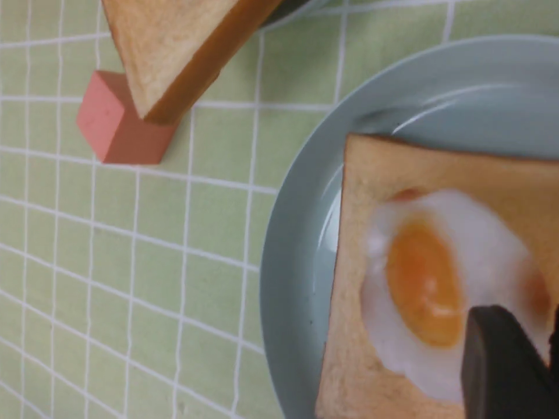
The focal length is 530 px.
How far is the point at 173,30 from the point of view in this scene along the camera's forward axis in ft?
0.70

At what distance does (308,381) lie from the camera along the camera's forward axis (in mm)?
236

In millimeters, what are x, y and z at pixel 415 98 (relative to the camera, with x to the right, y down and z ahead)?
(51, -42, 197)

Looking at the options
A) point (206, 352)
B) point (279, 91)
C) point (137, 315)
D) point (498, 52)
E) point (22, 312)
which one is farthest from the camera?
point (22, 312)

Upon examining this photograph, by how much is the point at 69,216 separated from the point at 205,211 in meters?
0.14

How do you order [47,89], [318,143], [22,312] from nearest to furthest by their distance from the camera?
[318,143], [47,89], [22,312]

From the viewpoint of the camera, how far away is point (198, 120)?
0.29 metres

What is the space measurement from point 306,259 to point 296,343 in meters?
0.04

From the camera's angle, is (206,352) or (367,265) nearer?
(367,265)

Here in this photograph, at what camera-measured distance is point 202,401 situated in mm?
297

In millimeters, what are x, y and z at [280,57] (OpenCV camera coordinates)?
(1, -71, 250)

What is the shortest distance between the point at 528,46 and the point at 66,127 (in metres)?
0.32

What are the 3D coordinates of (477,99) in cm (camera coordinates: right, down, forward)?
(7.0, -3.9, 18.3)

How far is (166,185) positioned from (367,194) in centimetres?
15.0

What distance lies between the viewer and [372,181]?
0.643 ft

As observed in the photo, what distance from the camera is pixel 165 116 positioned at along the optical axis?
0.23 metres

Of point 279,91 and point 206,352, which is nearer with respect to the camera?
point 279,91

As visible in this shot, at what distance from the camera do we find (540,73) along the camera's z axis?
164mm

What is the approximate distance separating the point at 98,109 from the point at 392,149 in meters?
0.17

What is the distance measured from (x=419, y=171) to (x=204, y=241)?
0.14m

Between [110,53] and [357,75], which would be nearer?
[357,75]

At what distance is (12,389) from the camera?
1.506 ft

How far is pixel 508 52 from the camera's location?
0.17 metres
